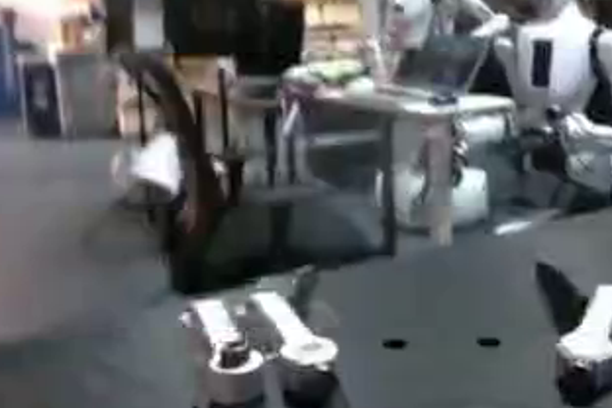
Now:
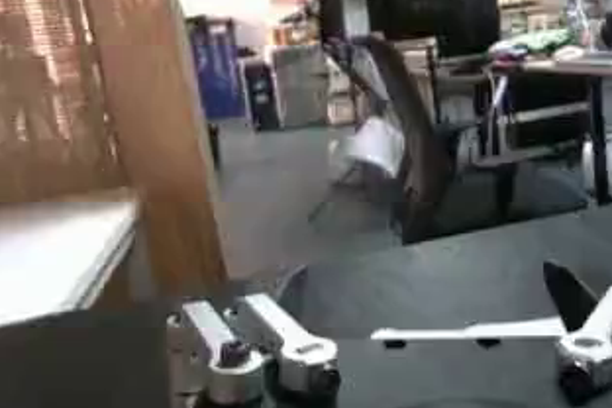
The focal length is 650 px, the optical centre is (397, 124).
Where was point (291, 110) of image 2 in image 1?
[75, 117]
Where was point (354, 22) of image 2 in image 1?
[145, 32]
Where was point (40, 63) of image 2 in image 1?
out of view
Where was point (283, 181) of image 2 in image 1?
[55, 197]
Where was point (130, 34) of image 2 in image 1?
out of view
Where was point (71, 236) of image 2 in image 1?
out of view
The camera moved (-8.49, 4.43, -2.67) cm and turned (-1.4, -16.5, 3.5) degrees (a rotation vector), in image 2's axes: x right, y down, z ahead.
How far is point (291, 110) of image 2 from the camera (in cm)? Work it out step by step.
Match in image 1: (75, 117)
Lens distortion: small
Without the rotation = (75, 117) rotated by (1.4, 16.5, -3.5) degrees = (284, 115)
Shift in x = 284 - 291 = -7 px, too small to triangulate
Estimated depth ≈ 629.5 cm
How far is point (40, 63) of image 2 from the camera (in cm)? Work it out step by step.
Match in image 1: out of view, so can't triangulate
Estimated depth ≈ 131.5 cm
